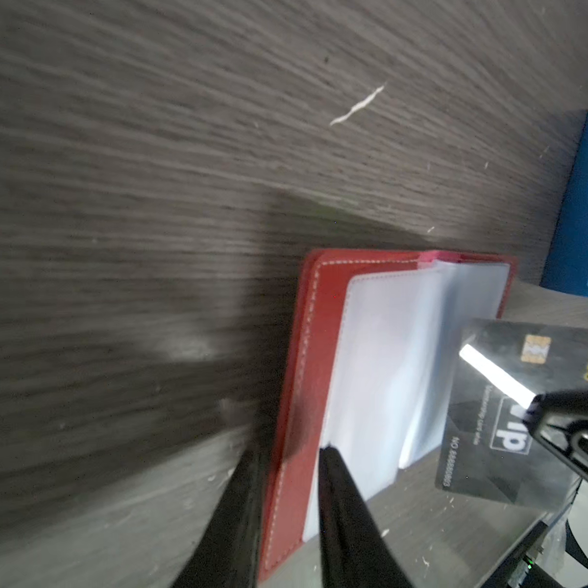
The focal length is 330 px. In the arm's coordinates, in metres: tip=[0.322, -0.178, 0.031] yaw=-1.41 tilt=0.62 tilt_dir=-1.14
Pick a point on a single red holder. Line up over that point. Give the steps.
Single red holder: at (320, 367)
Going straight down, the gripper lands at: (247, 432)
Error right in the picture ~ 0.021 m
Error up in the picture ~ 0.021 m
Picture right, in the arm's axes = (cos(yaw), sin(yaw)) = (cos(-1.41), sin(-1.41)) = (0.160, -0.987)
Picture up, in the arm's axes = (-sin(yaw), cos(yaw)) = (0.987, 0.160)
Move = error right * picture right + error up * picture up = 0.021 * (0.160, -0.987) + 0.021 * (0.987, 0.160) = (0.024, -0.017) m
Target = tip + move = (0.322, -0.178) + (0.024, -0.017) = (0.346, -0.195) m
Length of the move = sqrt(0.024**2 + (-0.017)**2) = 0.029 m
Lined up before moving (within 0.02 m)? 0.029 >= 0.02, so no
